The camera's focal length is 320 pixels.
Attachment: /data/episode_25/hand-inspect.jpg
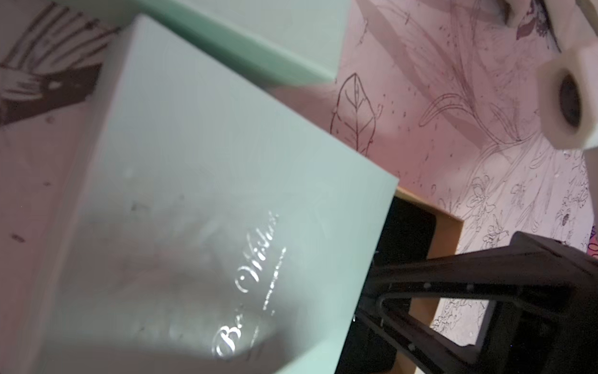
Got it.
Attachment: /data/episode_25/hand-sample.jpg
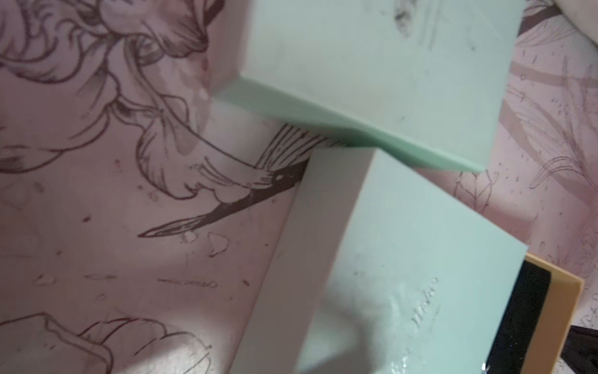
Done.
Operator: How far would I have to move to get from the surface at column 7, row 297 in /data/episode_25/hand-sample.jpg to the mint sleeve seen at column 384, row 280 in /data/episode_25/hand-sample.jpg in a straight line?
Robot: Approximately 10.6 centimetres.
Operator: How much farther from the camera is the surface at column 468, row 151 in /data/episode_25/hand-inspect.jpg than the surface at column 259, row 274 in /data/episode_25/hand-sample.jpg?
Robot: 10.0 centimetres.
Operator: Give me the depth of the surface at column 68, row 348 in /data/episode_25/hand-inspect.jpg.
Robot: Approximately 6.1 centimetres.
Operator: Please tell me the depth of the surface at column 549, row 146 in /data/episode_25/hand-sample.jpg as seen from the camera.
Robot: Approximately 19.1 centimetres.
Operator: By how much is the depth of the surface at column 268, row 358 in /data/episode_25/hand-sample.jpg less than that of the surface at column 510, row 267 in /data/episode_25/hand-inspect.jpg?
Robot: 2.1 centimetres.
